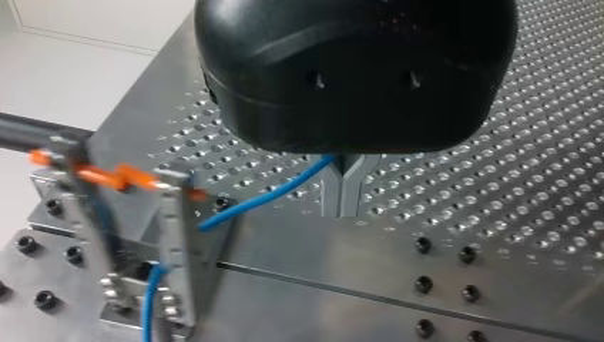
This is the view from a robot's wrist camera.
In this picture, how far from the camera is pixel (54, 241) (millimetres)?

266

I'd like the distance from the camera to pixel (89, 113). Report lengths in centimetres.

135.2

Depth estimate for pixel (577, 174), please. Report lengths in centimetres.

37.0

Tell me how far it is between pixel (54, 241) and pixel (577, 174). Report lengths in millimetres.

401

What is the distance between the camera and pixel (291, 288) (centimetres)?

26.5

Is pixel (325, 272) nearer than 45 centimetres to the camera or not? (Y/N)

Y

